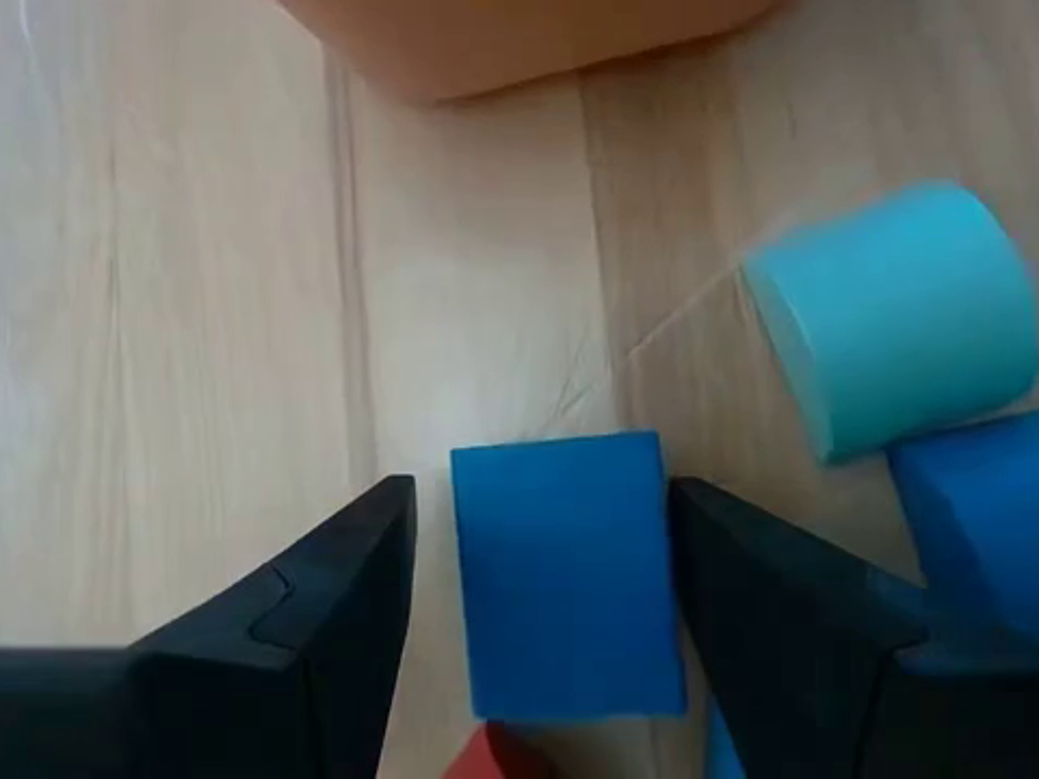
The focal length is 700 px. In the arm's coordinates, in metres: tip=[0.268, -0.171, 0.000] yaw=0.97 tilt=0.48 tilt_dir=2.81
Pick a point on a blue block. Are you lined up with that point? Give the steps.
Blue block: at (566, 568)
Going straight down, the gripper lands at: (539, 518)
Gap right in the image ≈ 0.005 m
Gap up in the image ≈ -0.007 m
Image right, in the arm's axes = (cos(yaw), sin(yaw)) = (cos(0.97), sin(0.97)) = (0.565, 0.825)
Image up, in the arm's axes = (-sin(yaw), cos(yaw)) = (-0.825, 0.565)
Move = gap right · image right + gap up · image up = 0.005 · (0.565, 0.825) + (-0.007) · (-0.825, 0.565) = (0.009, 0.000) m
Goal = tip + move = (0.268, -0.171) + (0.009, 0.000) = (0.277, -0.171) m
Length of the move = √(0.009² + 0.000²) = 0.009 m
Lined up (within 0.02 m)? 0.009 < 0.02, so yes
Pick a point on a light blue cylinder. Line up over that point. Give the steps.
Light blue cylinder: at (895, 319)
Going straight down, the gripper lands at: (539, 518)
Gap right in the image ≈ 0.050 m
Gap up in the image ≈ 0.028 m
Image right, in the arm's axes = (cos(yaw), sin(yaw)) = (cos(0.97), sin(0.97)) = (0.565, 0.825)
Image up, in the arm's axes = (-sin(yaw), cos(yaw)) = (-0.825, 0.565)
Move = gap right · image right + gap up · image up = 0.050 · (0.565, 0.825) + 0.028 · (-0.825, 0.565) = (0.005, 0.057) m
Goal = tip + move = (0.268, -0.171) + (0.005, 0.057) = (0.273, -0.114) m
Length of the move = √(0.005² + 0.057²) = 0.057 m
Lined up to begin with (within 0.02 m)? 0.057 ≥ 0.02, so no
